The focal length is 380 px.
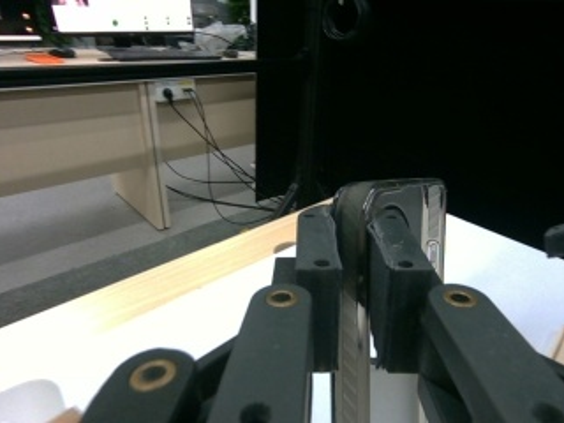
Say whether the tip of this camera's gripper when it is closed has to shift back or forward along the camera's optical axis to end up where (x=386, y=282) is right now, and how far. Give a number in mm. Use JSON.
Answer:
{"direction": "back", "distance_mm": 34}

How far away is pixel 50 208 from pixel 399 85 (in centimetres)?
179.6

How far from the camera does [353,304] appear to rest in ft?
0.31

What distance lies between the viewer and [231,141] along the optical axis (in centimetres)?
184.4

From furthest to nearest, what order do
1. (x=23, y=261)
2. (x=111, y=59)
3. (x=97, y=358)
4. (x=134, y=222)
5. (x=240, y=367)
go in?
(x=134, y=222)
(x=23, y=261)
(x=111, y=59)
(x=97, y=358)
(x=240, y=367)

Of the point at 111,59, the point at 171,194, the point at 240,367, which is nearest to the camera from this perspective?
the point at 240,367

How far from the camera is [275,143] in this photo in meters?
1.57

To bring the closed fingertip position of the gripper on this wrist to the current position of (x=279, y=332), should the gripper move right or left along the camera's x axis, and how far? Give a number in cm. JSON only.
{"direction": "left", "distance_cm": 2.0}

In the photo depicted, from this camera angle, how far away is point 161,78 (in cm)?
118.8

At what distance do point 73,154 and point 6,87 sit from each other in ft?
1.88

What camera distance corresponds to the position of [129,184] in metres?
1.96

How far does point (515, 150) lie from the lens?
101.4cm

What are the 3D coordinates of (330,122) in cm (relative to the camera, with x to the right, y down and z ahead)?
(19.3, -34.8, 148.6)

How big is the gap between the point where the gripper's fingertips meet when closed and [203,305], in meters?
0.33

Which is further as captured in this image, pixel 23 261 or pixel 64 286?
pixel 23 261

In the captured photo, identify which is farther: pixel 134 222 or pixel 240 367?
pixel 134 222

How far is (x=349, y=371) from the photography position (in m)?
0.10

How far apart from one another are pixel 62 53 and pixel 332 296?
68.78 inches

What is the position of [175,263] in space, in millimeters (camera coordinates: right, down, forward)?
(-139, 69, 518)

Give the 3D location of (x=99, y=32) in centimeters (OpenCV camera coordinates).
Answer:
(-75.8, -75.0, 166.5)

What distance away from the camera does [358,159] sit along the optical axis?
1433 millimetres

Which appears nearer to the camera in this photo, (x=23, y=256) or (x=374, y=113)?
(x=374, y=113)

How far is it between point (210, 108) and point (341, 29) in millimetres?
685

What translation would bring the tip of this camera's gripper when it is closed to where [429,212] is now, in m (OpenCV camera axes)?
(0.028, -0.007, 0.007)

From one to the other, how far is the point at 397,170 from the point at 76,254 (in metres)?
1.35

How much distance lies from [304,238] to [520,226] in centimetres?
117.5

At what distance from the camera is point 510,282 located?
443 mm
